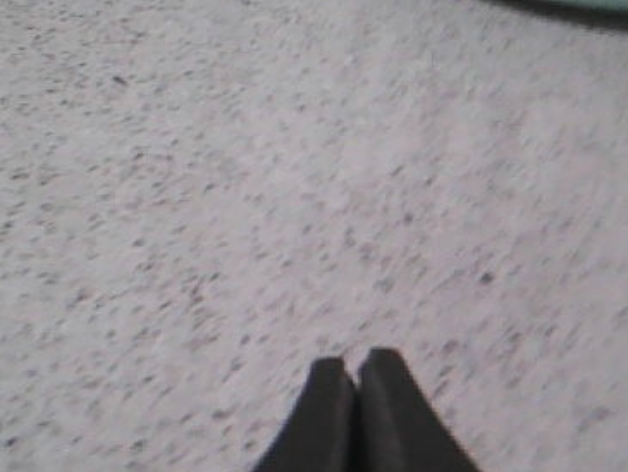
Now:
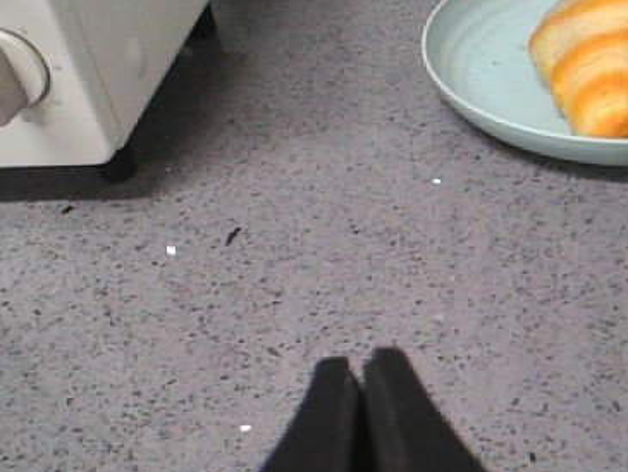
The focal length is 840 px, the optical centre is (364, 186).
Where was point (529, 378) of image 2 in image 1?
[418, 152]
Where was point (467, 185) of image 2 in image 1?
out of view
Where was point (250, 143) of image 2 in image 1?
out of view
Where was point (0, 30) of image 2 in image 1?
out of view
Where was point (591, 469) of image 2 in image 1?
[474, 237]
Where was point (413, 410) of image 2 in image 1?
on the gripper
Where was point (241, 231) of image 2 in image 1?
out of view
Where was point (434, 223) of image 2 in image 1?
[337, 12]
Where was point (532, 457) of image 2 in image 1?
[408, 218]
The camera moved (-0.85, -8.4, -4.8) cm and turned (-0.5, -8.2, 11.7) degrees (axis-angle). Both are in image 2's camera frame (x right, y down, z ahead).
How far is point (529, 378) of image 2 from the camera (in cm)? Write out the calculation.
Match in image 1: (418, 152)
Lens distortion: small
Corrected for the turn = (418, 152) rotated by (0.5, 8.2, -11.7) degrees = (531, 121)
Shift in y = 121 − 378 = -257 px
Pixels from centre = 121 − 186 = -65 px
Depth = (focal length × move down − pixels from centre × move ahead) ÷ shift = (840 × (-8.4) − (-65) × (-4.8)) ÷ (-257) = (-7056 − 312) ÷ (-257) = -7368 ÷ (-257) = 28.7 cm
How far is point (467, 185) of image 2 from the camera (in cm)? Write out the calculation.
Match in image 1: out of view, so can't triangulate
Estimated depth ≈ 37.6 cm
